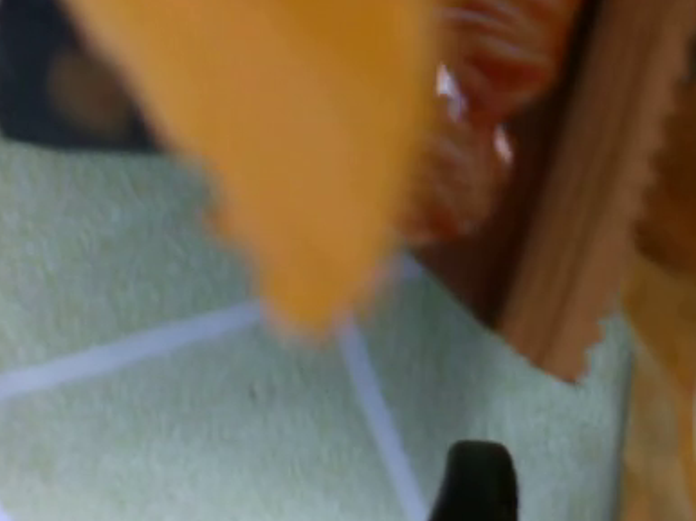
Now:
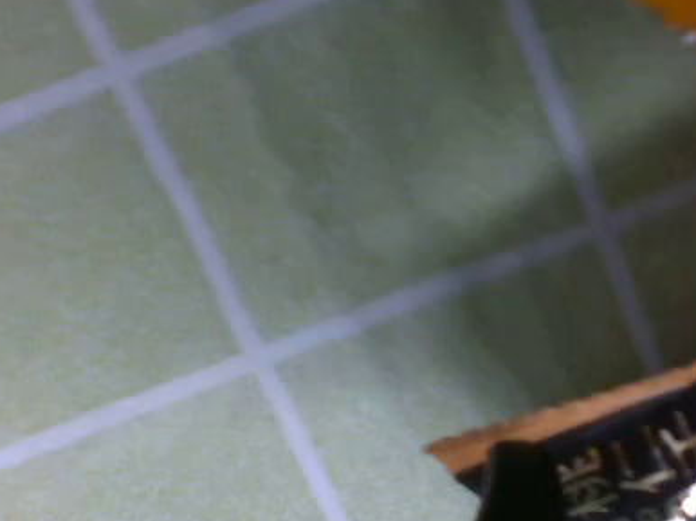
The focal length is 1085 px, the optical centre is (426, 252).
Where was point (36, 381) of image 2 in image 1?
out of view
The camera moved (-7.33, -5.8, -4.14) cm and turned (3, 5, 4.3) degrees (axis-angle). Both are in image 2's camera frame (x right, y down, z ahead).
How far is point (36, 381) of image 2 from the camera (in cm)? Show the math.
Same point in image 1: out of view, so can't triangulate
Estimated depth ≈ 14.7 cm
